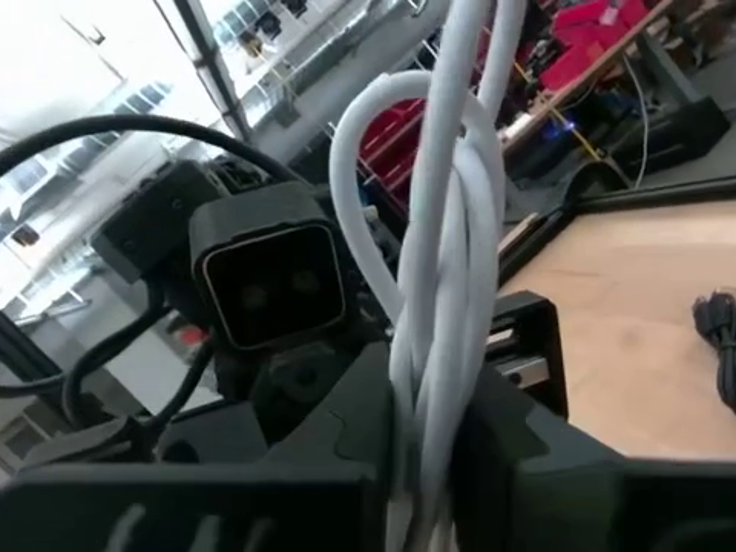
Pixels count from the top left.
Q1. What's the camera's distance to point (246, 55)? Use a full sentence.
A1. Looking through the camera, point (246, 55) is about 4528mm away.

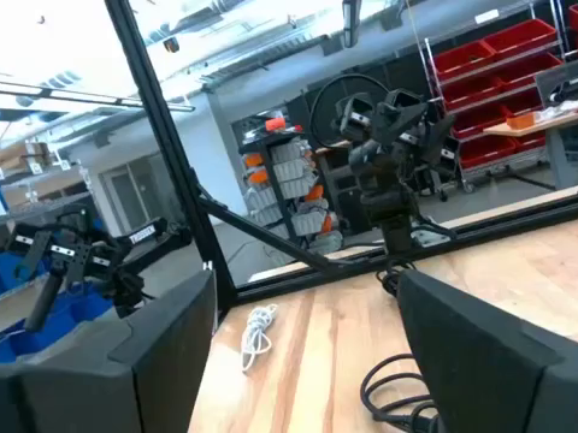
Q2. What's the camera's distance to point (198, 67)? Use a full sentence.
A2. Looking through the camera, point (198, 67) is about 5076mm away.

